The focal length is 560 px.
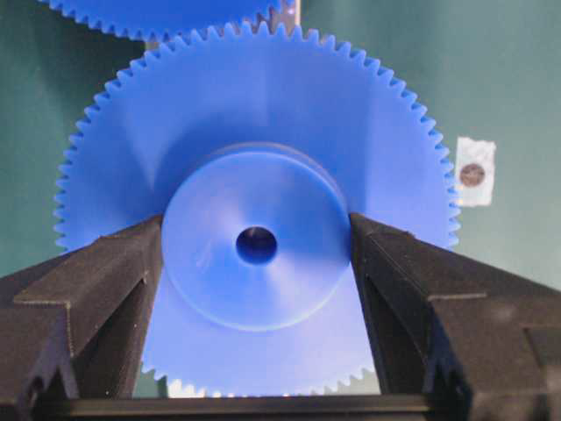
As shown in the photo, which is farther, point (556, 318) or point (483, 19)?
point (483, 19)

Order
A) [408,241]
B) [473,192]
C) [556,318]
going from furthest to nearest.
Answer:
[473,192] > [408,241] > [556,318]

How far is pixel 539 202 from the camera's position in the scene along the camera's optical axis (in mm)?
260

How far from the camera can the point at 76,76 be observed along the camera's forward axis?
24.4cm

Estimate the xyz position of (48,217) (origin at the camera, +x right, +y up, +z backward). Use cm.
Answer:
(-10.5, -0.5, -26.5)

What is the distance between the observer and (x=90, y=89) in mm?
246

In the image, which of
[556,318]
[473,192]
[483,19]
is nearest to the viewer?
[556,318]

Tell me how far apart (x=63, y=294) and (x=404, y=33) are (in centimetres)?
19.0

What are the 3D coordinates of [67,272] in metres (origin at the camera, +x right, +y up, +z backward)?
(-0.040, -0.013, -0.110)

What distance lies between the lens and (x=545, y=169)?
0.255 metres

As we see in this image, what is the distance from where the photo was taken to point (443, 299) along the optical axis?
93mm

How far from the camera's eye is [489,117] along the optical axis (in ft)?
0.813

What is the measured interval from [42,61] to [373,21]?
144 millimetres

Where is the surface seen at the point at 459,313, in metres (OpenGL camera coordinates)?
(0.031, -0.017, -0.091)

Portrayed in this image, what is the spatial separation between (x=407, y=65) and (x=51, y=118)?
0.159m

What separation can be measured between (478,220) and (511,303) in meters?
0.179

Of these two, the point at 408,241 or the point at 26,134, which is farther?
the point at 26,134

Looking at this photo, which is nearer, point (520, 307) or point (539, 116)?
point (520, 307)

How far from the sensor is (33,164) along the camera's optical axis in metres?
0.257

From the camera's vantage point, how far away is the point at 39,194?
0.859 ft

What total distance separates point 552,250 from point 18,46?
10.35 inches

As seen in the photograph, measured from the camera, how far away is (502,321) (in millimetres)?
89

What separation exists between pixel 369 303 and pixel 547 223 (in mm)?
169
